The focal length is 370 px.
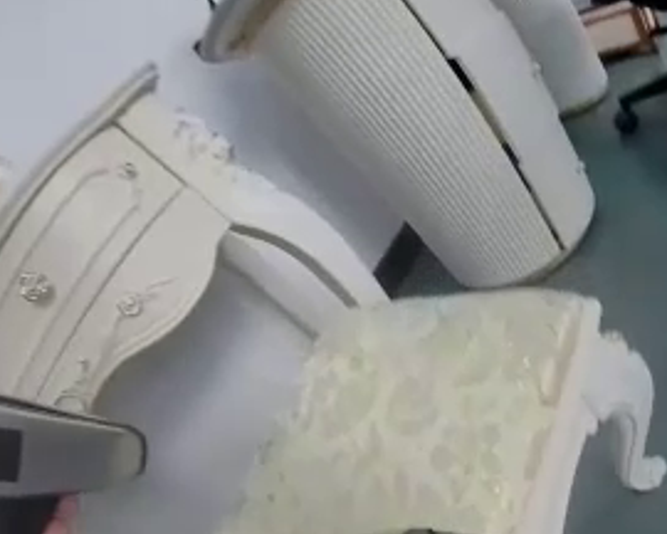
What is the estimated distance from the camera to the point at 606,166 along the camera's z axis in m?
0.82

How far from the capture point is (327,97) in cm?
65.4

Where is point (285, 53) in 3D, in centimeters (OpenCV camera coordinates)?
(-8.9, -35.1, 61.7)

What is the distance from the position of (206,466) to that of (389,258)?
0.78 m

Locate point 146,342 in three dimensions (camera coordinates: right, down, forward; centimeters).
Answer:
(-22.9, 8.2, 44.8)

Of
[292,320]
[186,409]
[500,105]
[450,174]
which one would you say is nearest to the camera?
[500,105]

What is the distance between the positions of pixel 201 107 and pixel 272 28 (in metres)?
0.40

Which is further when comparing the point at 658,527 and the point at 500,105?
the point at 500,105

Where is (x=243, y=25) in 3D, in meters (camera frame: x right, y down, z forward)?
(-0.153, -0.378, 0.580)

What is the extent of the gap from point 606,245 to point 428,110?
466mm

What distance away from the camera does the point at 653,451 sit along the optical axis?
36.1 cm

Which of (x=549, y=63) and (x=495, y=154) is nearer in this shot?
(x=495, y=154)

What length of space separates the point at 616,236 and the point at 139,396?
1.07m

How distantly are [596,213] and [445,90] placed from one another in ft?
1.56

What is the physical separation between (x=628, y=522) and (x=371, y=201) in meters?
1.03

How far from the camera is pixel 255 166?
982 mm

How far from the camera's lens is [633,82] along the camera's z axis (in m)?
0.98

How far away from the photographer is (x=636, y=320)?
0.51 meters

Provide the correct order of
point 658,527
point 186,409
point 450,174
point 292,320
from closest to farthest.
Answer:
1. point 658,527
2. point 450,174
3. point 186,409
4. point 292,320

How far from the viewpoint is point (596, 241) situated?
0.69 meters

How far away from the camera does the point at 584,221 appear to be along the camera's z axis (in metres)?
0.70

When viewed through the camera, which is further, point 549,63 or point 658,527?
point 549,63

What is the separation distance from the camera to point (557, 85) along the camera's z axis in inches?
41.59
